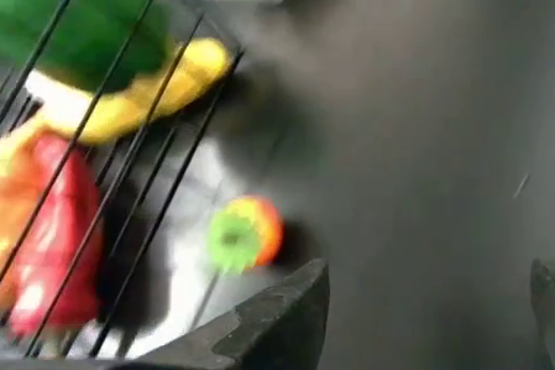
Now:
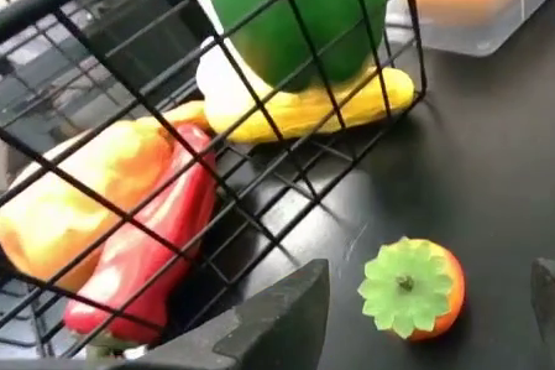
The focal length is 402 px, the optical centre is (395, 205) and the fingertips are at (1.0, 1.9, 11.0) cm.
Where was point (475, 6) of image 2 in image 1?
out of view
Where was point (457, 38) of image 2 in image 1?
out of view
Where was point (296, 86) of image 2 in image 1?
[112, 87]
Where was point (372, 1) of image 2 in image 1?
[139, 3]
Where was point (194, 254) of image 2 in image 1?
[98, 247]
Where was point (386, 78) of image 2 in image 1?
[191, 60]
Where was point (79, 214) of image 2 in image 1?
out of view
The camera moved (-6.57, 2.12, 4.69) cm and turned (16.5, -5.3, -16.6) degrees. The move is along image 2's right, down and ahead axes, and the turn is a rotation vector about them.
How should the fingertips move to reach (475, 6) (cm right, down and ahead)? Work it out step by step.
Same point in image 1: out of view, so can't triangulate
Depth by eye: about 21.2 cm
Right of the camera = (x - centre x) * depth / focal length = (475 - 395) * 21.2 / 402 = 4.2 cm
Down from the camera = (y - centre y) * depth / focal length = (6 - 205) * 21.2 / 402 = -10.5 cm
Offset = (right, down, depth) - fingertips = (4.2, -10.5, 21.2) - (1.0, 1.9, 11.0) = (3.2, -12.4, 10.2) cm
Between the fingers? no
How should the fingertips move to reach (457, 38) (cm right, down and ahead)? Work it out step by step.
Same point in image 1: out of view, so can't triangulate
Depth by eye: about 23.5 cm
Right of the camera = (x - centre x) * depth / focal length = (457 - 395) * 23.5 / 402 = 3.6 cm
Down from the camera = (y - centre y) * depth / focal length = (38 - 205) * 23.5 / 402 = -9.8 cm
Offset = (right, down, depth) - fingertips = (3.6, -9.8, 23.5) - (1.0, 1.9, 11.0) = (2.6, -11.7, 12.5) cm
Between the fingers? no
